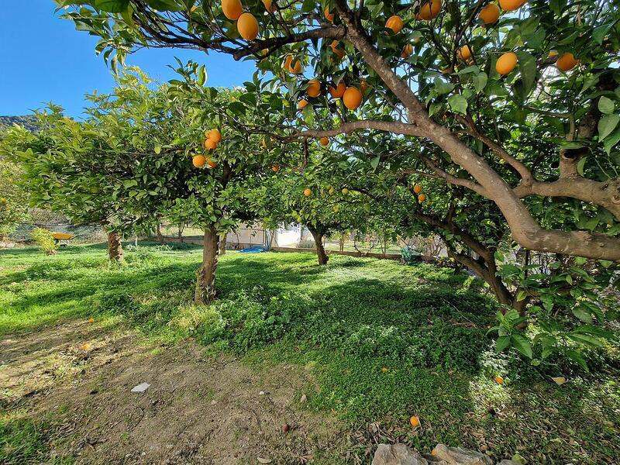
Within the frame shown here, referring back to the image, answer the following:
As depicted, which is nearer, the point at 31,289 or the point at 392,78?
the point at 392,78

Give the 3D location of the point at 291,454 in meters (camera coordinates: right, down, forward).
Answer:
(-0.12, 1.45, 1.67)

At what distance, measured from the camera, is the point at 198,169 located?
11.6 feet

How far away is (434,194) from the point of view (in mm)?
3559

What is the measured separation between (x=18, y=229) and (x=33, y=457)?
1960 cm

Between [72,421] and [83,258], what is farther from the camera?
[83,258]

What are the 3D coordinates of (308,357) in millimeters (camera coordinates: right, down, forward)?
(-21, 1377, 2826)

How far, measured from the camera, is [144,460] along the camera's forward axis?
164cm

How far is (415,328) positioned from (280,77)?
3.42 meters

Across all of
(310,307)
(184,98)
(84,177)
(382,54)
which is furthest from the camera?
(310,307)

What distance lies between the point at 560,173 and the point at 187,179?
3691mm

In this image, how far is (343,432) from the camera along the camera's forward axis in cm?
183

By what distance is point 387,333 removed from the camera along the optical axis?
10.5 ft

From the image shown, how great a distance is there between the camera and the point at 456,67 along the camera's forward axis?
124cm

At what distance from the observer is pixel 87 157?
276 centimetres

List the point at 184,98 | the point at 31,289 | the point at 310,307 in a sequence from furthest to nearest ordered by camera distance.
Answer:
the point at 31,289 > the point at 310,307 > the point at 184,98

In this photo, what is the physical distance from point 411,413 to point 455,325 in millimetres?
2093

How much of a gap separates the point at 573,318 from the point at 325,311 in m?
3.72

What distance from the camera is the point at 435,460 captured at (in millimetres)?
1516

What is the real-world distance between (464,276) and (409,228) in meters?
3.87

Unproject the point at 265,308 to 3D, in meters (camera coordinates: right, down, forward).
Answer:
(-0.70, 1.19, 4.06)

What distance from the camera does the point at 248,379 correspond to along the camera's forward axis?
246 centimetres

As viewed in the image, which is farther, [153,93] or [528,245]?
[153,93]
